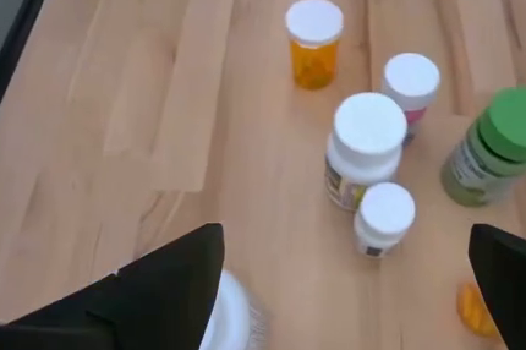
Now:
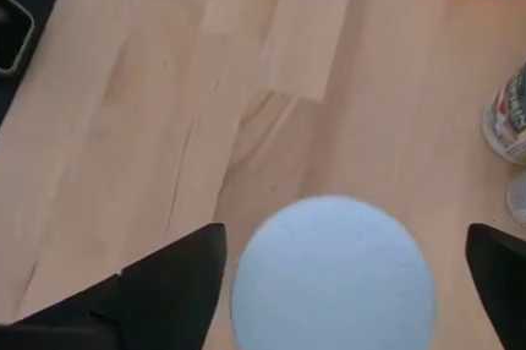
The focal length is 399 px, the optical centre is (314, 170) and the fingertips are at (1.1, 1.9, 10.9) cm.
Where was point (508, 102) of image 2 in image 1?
[326, 168]
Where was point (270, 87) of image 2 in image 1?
[161, 188]
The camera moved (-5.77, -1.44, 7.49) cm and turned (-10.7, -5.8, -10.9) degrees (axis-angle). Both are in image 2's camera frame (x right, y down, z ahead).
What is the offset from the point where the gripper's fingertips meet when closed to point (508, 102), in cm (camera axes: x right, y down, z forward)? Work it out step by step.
Match in image 1: (326, 168)
Lens distortion: small
Corrected for the turn = (326, 168) rotated by (10.7, 5.8, 10.9) degrees = (375, 99)
Disparity in x = 375 - 508 = -133 px
Pixels from centre = 375 - 314 = 61 px
Depth = (focal length * move right - pixels from centre * move ahead) / disparity = (399 * (-5.77) - 61 * 7.49) / (-133) = (-2302.23 - 456.89) / (-133) = -2759.12 / (-133) = 20.7 cm
Right of the camera = (x - centre x) * depth / focal length = (508 - 314) * 20.7 / 399 = 10.1 cm
Down from the camera = (y - centre y) * depth / focal length = (102 - 170) * 20.7 / 399 = -3.5 cm
Offset = (right, down, depth) - fingertips = (10.1, -3.5, 20.7) - (1.1, 1.9, 10.9) = (9.0, -5.4, 9.8) cm
Would the fingertips close on that exact spot? no
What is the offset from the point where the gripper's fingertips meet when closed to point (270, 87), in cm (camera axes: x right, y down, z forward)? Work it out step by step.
Match in image 1: (161, 188)
Lens distortion: small
Corrected for the turn = (161, 188) rotated by (10.7, 5.8, 10.9) degrees = (210, 89)
Disparity in x = 210 - 270 = -60 px
Pixels from centre = 210 - 314 = -104 px
Depth = (focal length * move right - pixels from centre * move ahead) / disparity = (399 * (-5.77) - (-104) * 7.49) / (-60) = (-2302.23 - (-778.96)) / (-60) = -1523.27 / (-60) = 25.4 cm
Right of the camera = (x - centre x) * depth / focal length = (270 - 314) * 25.4 / 399 = -2.8 cm
Down from the camera = (y - centre y) * depth / focal length = (87 - 170) * 25.4 / 399 = -5.3 cm
Offset = (right, down, depth) - fingertips = (-2.8, -5.3, 25.4) - (1.1, 1.9, 10.9) = (-3.9, -7.2, 14.5) cm
Would the fingertips close on that exact spot? no
